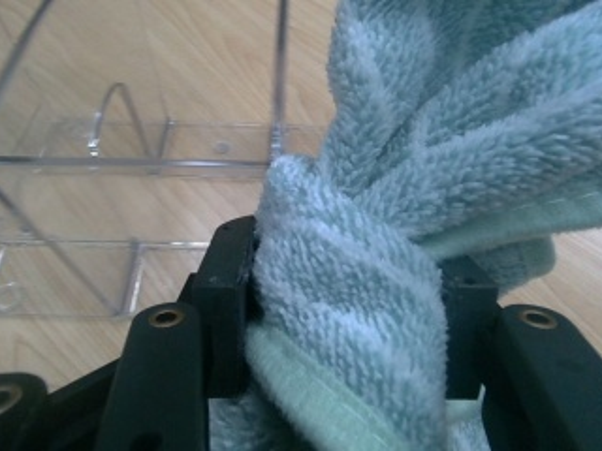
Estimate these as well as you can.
Of the two, the point at column 166, row 145 and the cloth located at column 458, row 113, the farther is the point at column 166, row 145.
Depth-wise, of the rack located at column 81, row 188 and the point at column 307, row 299, the nearer is the point at column 307, row 299.
Depth-wise, of the point at column 190, row 222 and the point at column 189, row 121, the nearer is the point at column 190, row 222.
